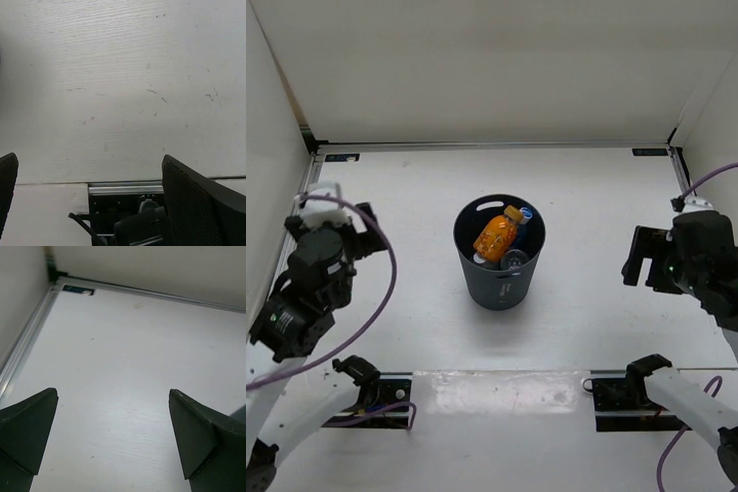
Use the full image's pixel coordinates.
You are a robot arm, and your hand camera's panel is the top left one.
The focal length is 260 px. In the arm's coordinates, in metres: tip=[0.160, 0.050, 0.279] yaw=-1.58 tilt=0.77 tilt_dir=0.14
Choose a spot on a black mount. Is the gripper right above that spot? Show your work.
Black mount: at (142, 237)
Going straight down, the gripper lands at: (120, 121)
Gap right in the picture ≈ 0.038 m
Gap up in the picture ≈ -0.121 m
Picture right, in the arm's axes = (cos(yaw), sin(yaw)) = (cos(-1.58), sin(-1.58)) = (-0.009, -1.000)
Picture up, in the arm's axes = (-sin(yaw), cos(yaw)) = (1.000, -0.009)
Move = gap right × picture right + gap up × picture up = 0.038 × (-0.009, -1.000) + (-0.121) × (1.000, -0.009) = (-0.121, -0.037) m
New position = tip + move = (0.160, 0.050) + (-0.121, -0.037) = (0.039, 0.013) m
Distance to move = √((-0.121)² + (-0.037)²) = 0.127 m
Lined up (within 0.02 m)? 0.127 ≥ 0.02, so no
